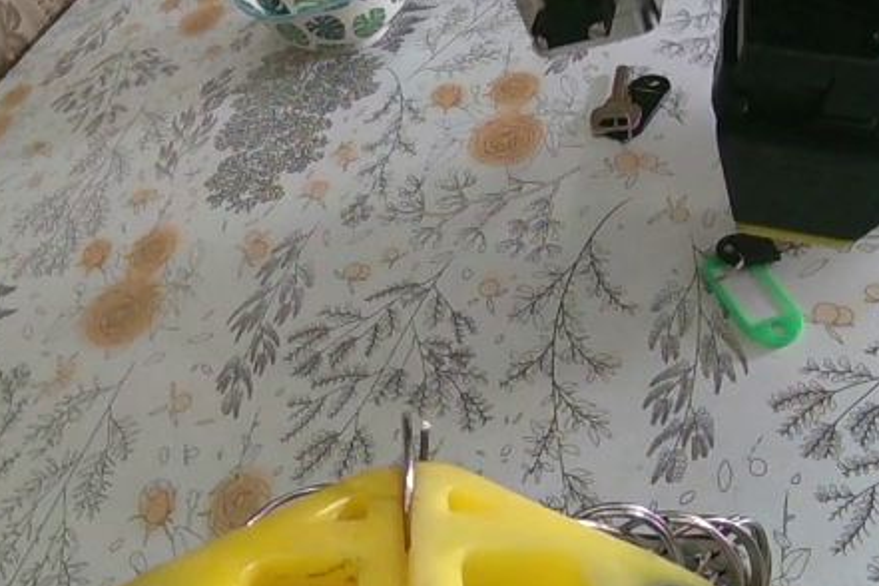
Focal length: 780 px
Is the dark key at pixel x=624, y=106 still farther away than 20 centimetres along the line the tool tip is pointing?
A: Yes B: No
A
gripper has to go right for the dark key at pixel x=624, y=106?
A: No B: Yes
B
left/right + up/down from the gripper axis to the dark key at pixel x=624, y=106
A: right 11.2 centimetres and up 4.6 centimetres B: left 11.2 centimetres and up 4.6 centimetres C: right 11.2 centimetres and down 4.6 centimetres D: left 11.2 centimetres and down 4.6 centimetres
C
